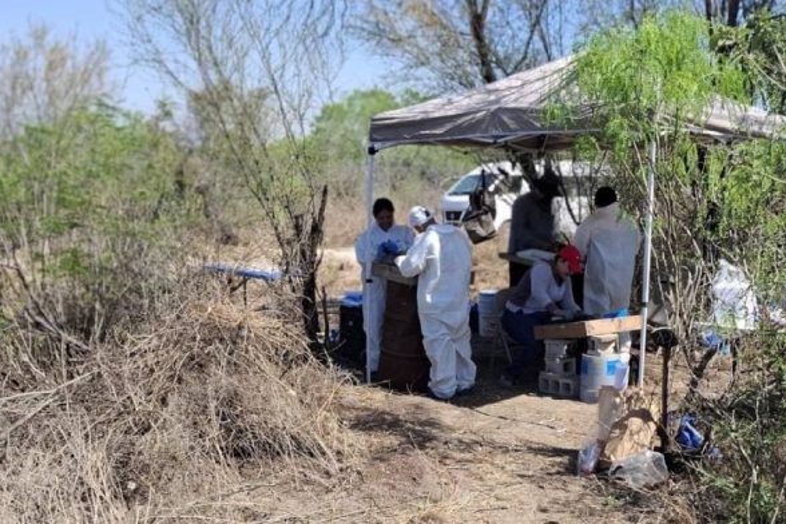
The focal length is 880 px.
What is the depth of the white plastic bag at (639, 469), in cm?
462.1
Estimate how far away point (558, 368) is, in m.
6.750
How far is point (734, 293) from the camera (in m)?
4.699
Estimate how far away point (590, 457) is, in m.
4.910
